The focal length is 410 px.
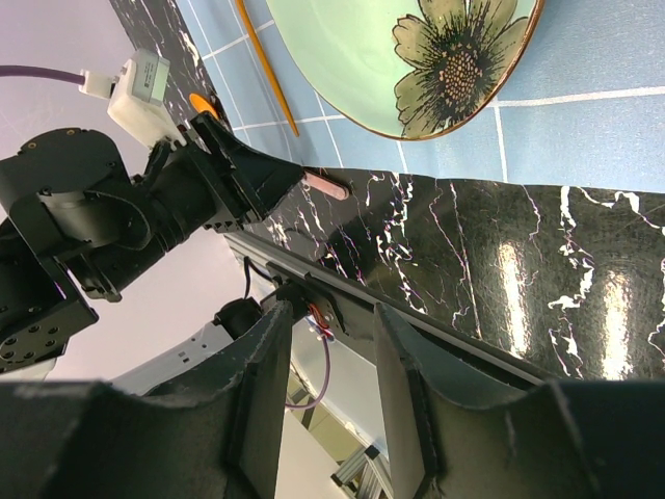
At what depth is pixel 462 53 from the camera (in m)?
0.202

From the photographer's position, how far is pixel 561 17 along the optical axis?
0.557ft

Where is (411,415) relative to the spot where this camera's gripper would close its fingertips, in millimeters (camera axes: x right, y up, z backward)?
(16, -11, 72)

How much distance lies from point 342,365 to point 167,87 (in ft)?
1.776

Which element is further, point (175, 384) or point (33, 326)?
point (33, 326)

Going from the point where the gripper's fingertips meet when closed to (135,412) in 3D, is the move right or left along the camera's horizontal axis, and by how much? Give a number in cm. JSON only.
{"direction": "left", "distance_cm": 1.9}

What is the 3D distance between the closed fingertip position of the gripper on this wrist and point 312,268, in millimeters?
441

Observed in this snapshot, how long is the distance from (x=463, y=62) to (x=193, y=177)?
0.224m

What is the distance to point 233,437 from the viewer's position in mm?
66

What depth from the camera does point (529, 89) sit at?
0.197m

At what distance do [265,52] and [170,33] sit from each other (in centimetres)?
22.2

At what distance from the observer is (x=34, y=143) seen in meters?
0.235

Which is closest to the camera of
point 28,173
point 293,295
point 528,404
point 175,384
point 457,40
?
point 528,404

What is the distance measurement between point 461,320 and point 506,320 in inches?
2.03

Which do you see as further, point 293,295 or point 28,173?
point 293,295

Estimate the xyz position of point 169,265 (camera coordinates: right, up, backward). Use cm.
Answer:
(-34.3, -2.4, -83.6)

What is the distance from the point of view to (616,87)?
0.554 feet

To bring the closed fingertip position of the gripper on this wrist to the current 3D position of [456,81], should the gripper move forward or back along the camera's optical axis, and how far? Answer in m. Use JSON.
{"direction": "forward", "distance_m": 0.062}

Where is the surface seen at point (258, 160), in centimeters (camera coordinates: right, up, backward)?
(-7.0, 8.4, -36.6)

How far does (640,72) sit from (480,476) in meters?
0.180

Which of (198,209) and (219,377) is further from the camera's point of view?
(198,209)

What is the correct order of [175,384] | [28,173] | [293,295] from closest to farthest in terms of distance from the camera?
1. [175,384]
2. [28,173]
3. [293,295]

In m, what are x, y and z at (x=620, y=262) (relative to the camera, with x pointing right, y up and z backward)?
(0.150, -0.004, -0.213)

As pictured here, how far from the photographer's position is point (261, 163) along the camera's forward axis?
36.8cm

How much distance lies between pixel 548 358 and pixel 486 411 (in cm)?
29.8

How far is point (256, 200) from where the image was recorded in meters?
0.350

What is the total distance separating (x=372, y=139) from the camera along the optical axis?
313 mm
